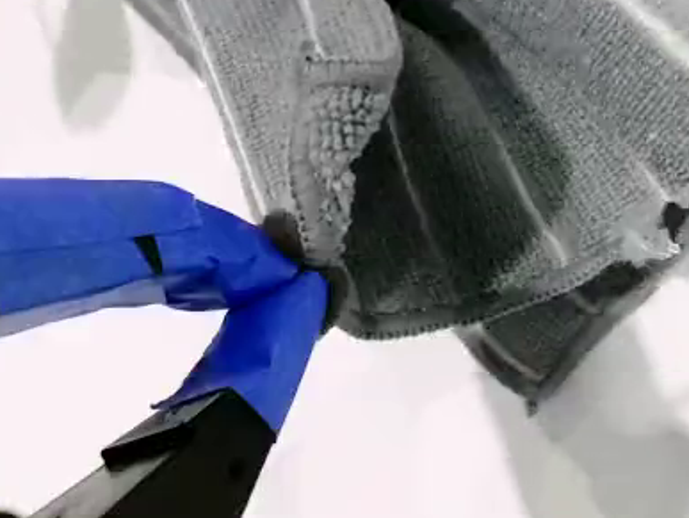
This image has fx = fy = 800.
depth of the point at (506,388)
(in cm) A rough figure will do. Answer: 22 centimeters
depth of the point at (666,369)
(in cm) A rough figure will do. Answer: 19 centimeters
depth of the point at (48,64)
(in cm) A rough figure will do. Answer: 33 centimeters
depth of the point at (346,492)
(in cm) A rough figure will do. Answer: 27 centimeters
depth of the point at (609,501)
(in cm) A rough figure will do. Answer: 21 centimeters
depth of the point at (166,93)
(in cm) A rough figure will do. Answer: 28 centimeters
